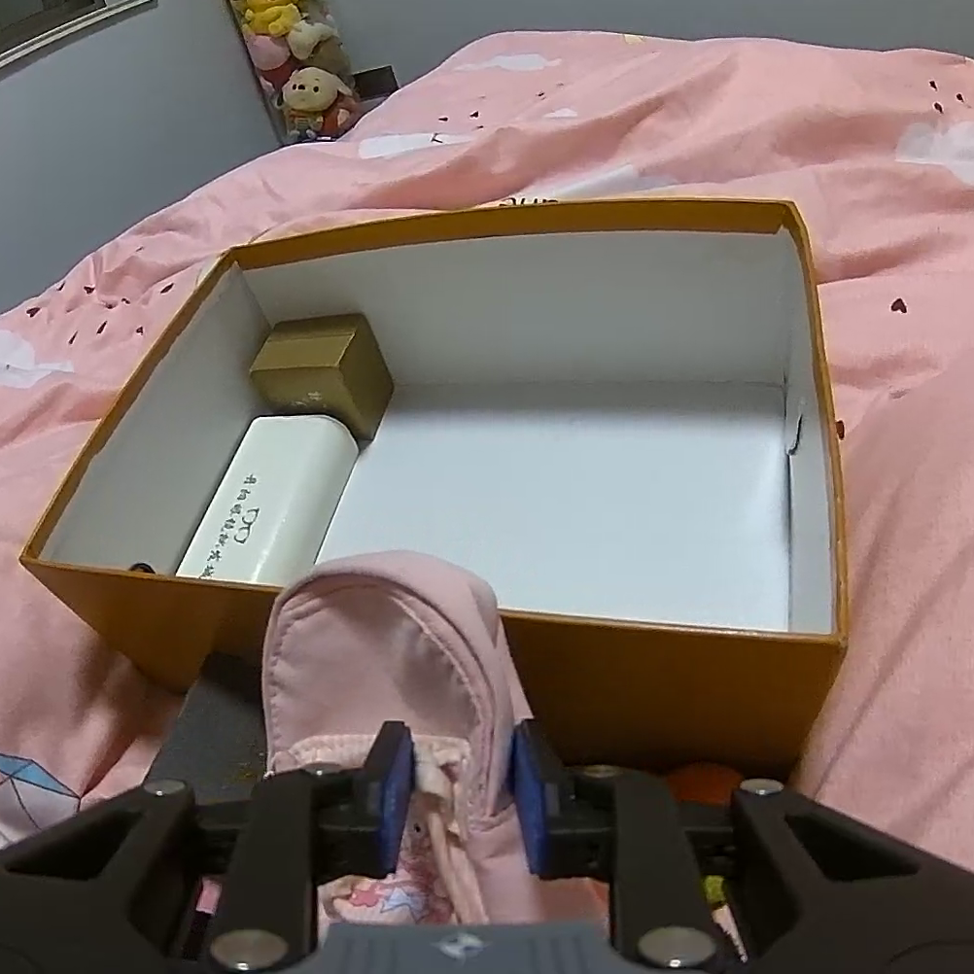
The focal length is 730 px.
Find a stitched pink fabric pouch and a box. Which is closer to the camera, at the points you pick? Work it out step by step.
Stitched pink fabric pouch: at (388, 637), depth: about 15.1 cm
Box: at (312, 365), depth: about 37.4 cm
Depths: 15.1 < 37.4
Closer to the camera: stitched pink fabric pouch
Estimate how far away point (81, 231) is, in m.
1.401
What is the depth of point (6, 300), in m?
1.266
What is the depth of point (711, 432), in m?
0.352
